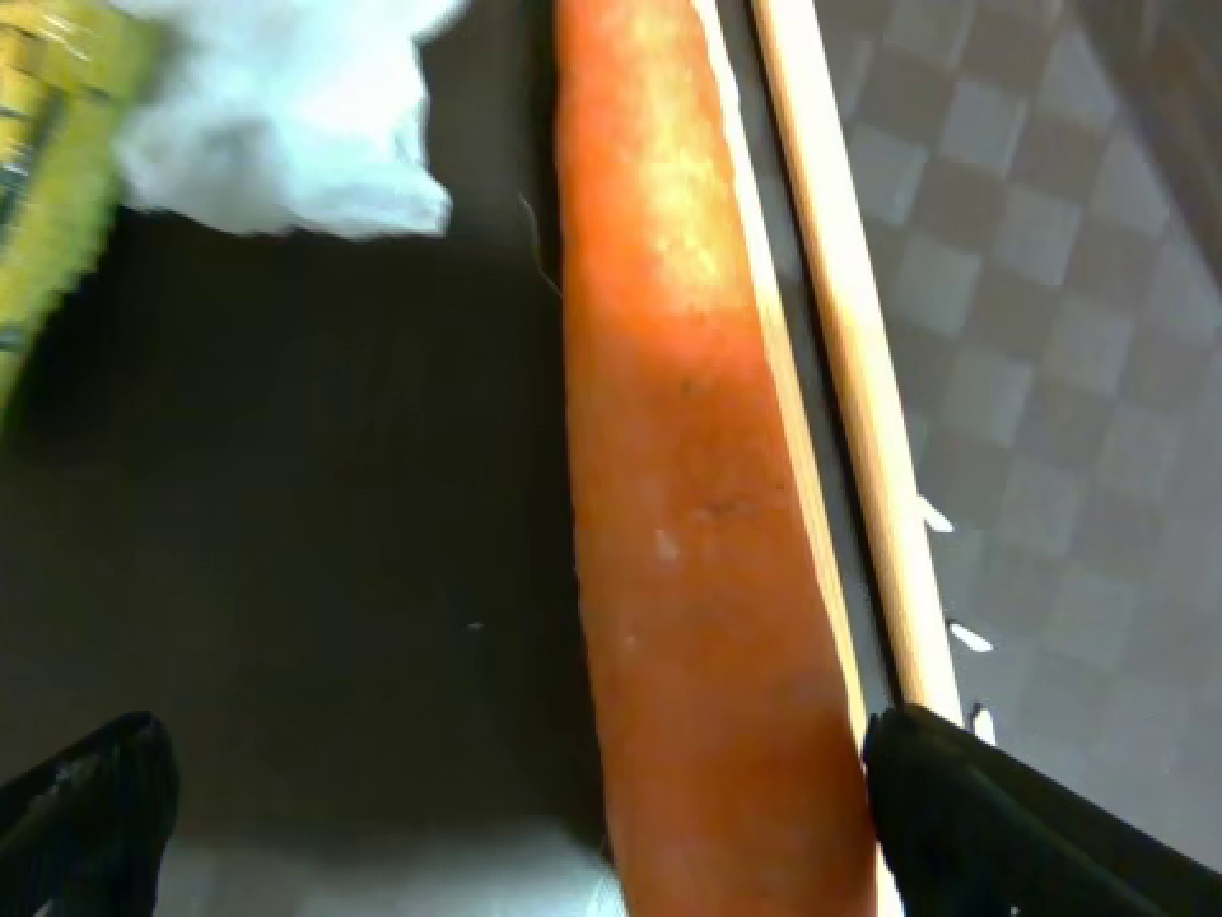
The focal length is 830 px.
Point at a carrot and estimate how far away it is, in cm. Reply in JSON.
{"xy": [739, 831], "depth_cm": 8.8}
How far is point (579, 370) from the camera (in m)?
0.099
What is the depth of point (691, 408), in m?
0.093
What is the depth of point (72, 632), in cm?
10.9
